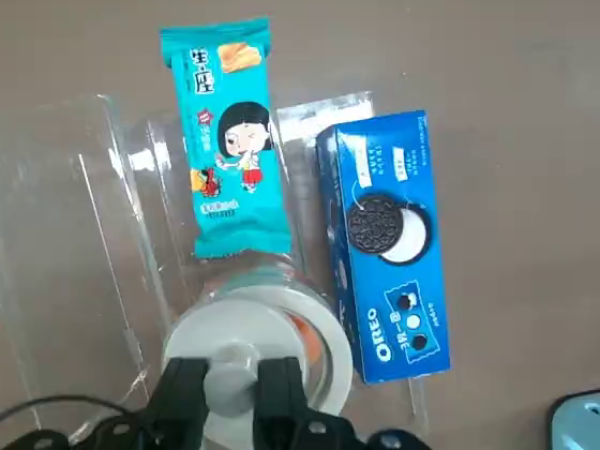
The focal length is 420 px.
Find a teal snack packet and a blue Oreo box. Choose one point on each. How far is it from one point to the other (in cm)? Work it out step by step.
Teal snack packet: pixel (218, 61), depth ≈ 21.0 cm
Blue Oreo box: pixel (375, 161), depth ≈ 26.3 cm
Difference in the image plane ≈ 10.3 cm
Depth difference = 26.3 − 21.0 = 5.3 cm
Total distance = √(difference in the image plane² + depth difference²) = √(10.3² + 5.3²) = 11.6 cm
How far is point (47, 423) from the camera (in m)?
0.36
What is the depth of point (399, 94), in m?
0.34
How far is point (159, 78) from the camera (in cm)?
32.8
